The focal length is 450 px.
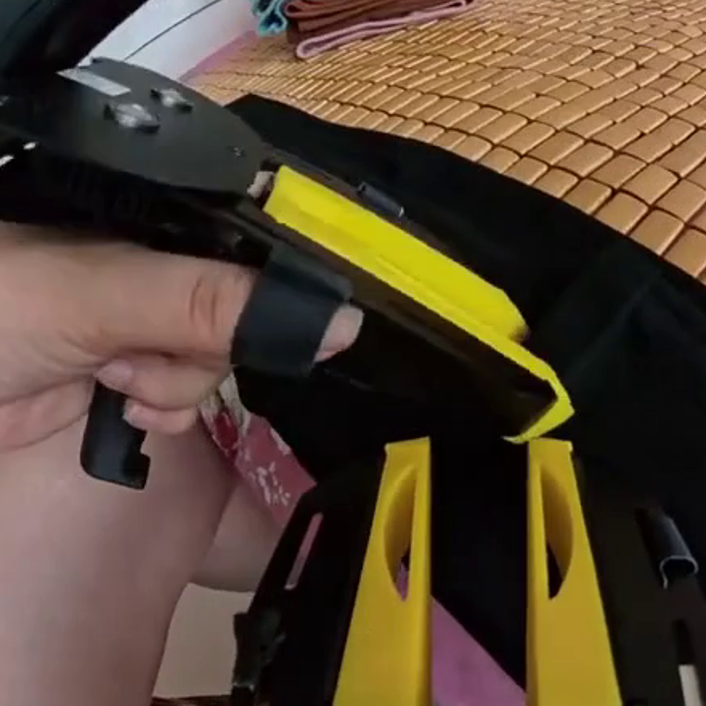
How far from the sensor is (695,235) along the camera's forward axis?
0.192 metres

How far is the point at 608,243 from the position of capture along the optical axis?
201 mm

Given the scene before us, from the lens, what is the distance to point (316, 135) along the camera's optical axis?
0.383 metres

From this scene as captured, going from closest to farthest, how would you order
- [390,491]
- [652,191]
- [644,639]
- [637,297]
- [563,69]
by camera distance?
[644,639] < [390,491] < [637,297] < [652,191] < [563,69]

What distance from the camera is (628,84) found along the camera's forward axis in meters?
0.300

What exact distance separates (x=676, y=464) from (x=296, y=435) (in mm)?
176

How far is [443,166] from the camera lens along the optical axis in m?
0.285

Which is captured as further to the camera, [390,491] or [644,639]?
[390,491]

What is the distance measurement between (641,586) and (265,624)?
68 mm

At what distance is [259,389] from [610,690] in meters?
0.227

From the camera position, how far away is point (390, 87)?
404 mm

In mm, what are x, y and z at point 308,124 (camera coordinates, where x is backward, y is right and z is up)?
(-404, -50, 210)

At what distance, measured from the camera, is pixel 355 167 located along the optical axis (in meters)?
0.325

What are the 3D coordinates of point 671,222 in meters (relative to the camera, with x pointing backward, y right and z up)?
(-0.201, 0.165, 0.080)

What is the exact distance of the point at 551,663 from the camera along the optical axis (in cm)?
5.1

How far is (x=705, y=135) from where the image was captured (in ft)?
0.774

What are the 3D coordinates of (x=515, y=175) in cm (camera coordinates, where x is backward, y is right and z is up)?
(-26.4, 9.5, 11.5)

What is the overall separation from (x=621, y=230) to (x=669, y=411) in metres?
0.111

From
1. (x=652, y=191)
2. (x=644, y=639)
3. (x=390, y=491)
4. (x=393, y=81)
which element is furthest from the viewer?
(x=393, y=81)

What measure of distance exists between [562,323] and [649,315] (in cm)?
4.1

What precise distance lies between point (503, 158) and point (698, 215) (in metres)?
0.131

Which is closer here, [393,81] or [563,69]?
[563,69]
